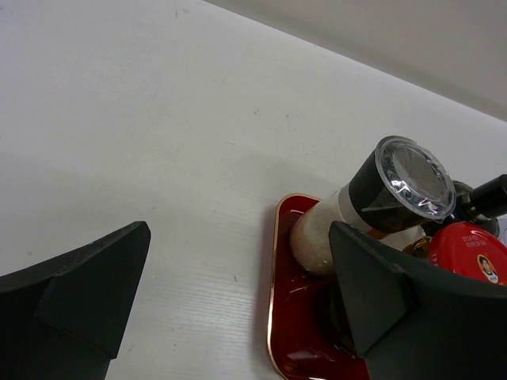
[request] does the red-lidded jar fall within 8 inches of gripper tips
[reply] yes
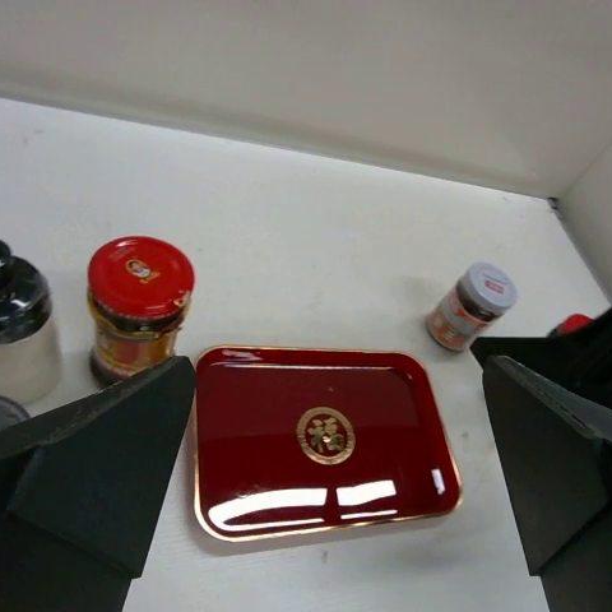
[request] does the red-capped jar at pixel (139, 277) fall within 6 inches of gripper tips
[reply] no
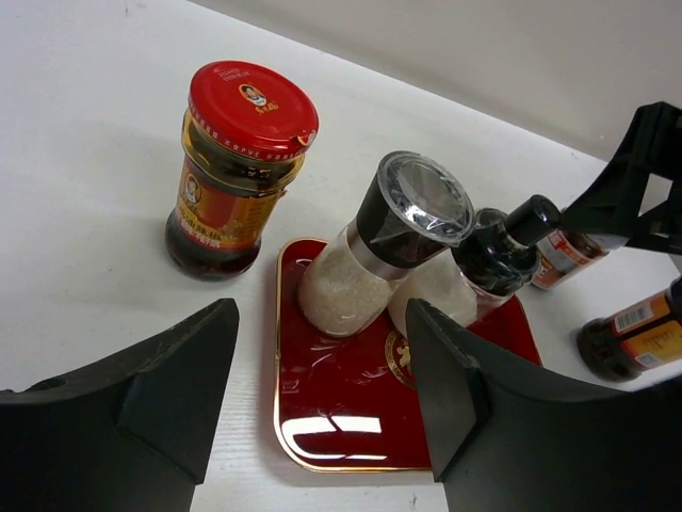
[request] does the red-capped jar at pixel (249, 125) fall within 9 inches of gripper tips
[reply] yes
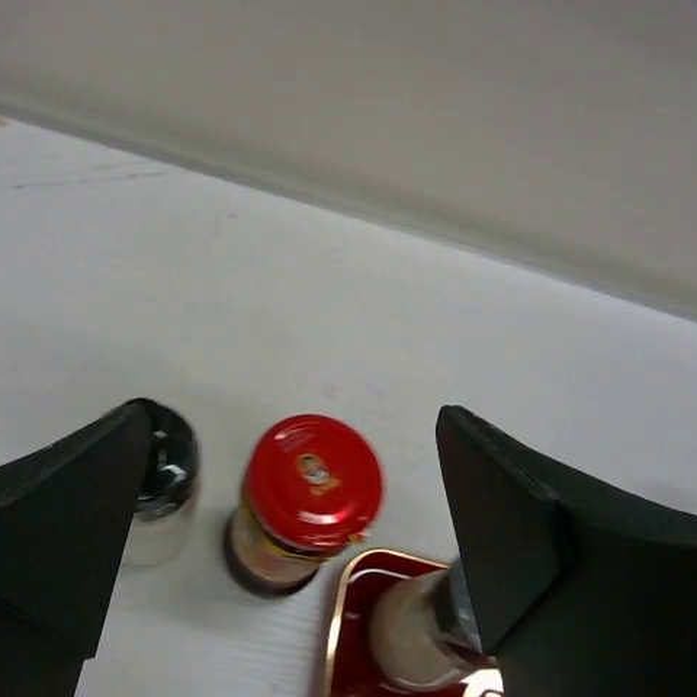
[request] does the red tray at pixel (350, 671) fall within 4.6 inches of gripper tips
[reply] no
